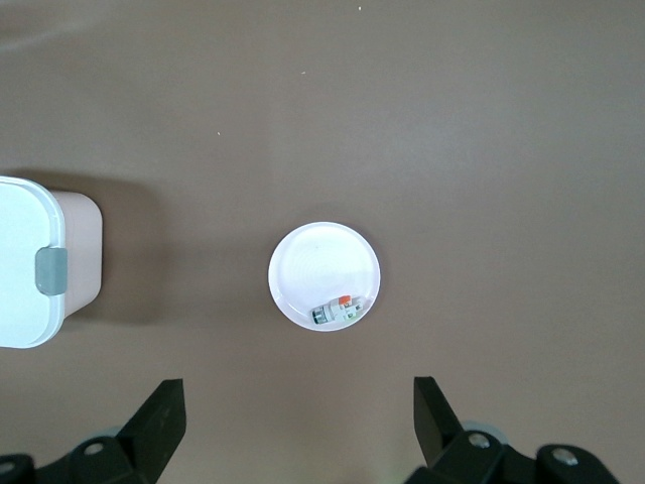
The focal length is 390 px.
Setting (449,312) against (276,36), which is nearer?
(276,36)

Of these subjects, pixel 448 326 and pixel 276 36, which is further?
pixel 448 326

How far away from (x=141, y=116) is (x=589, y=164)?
72.7 cm

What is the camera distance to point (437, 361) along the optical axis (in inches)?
26.46

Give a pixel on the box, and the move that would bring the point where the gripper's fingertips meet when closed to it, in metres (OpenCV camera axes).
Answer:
(25,264), offset (-0.392, -0.031, 0.356)

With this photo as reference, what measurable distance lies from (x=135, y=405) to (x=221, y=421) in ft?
0.531

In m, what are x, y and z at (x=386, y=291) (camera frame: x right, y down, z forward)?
(0.104, 0.082, 0.660)

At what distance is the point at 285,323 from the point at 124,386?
1.073ft

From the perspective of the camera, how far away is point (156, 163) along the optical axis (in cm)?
64.9

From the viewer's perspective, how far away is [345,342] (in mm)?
676

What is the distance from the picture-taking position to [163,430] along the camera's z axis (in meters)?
0.130

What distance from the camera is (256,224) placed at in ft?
2.150

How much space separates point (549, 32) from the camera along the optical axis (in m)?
0.588

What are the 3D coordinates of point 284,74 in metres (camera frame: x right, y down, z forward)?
(-0.063, -0.269, 0.617)

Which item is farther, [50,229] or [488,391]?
[488,391]

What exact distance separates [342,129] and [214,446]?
2.010 feet

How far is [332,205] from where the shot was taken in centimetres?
64.4

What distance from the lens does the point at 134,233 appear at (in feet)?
2.193
